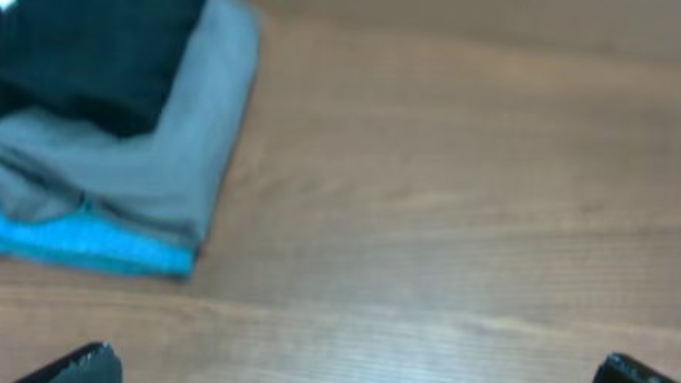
1. does the tool need to go right to center on the gray garment at 53,163
Write 1 for yes and 0 for no.
0
2. does the tool need to go right to center on the black garment at 76,54
Write 1 for yes and 0 for no.
0
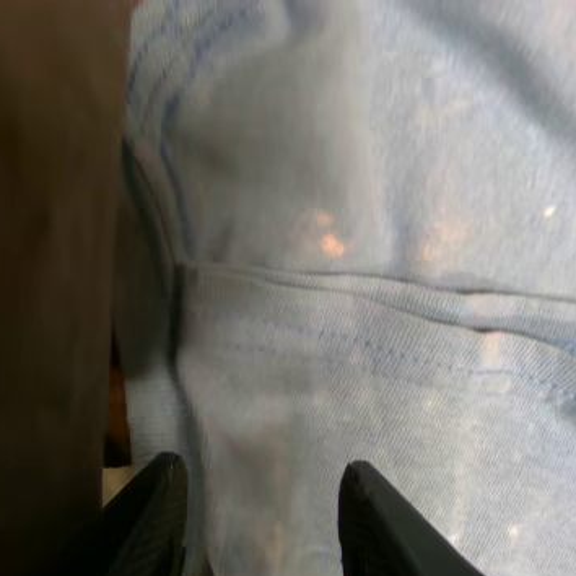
3. does the tool need to go right to center on the gray garment at 401,153
Write 1 for yes and 0 for no.
1
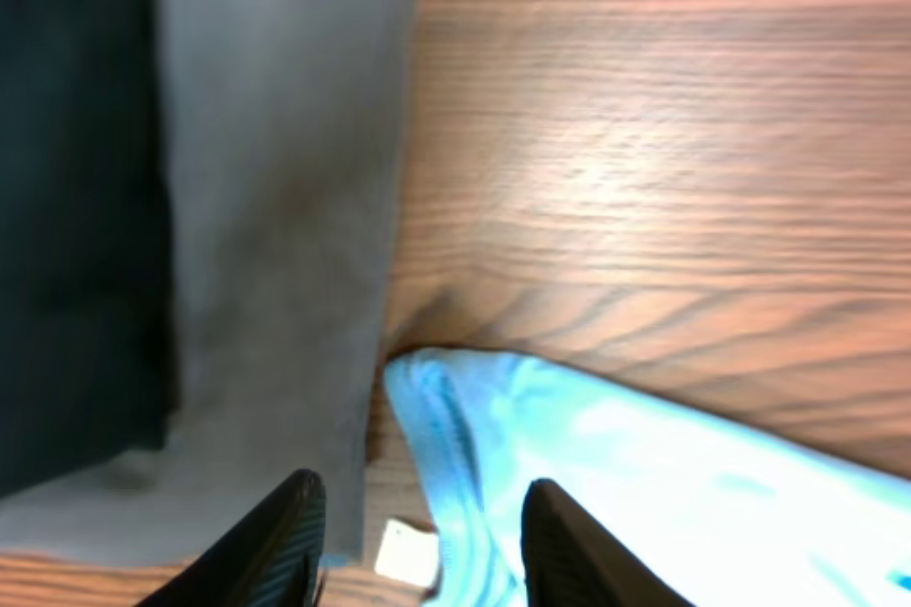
4. does the tool need to go right to center on the gray garment at 284,68
Write 1 for yes and 0 for no.
0
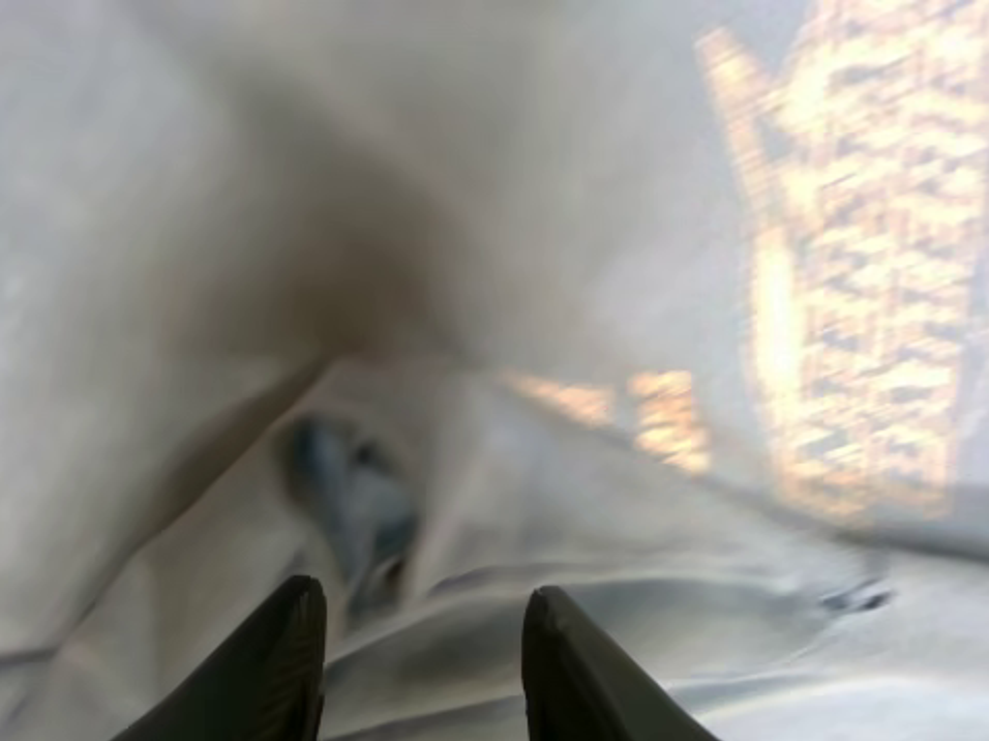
5. does the tool need to go right to center on the gray garment at 129,205
Write 1 for yes and 0 for no.
0
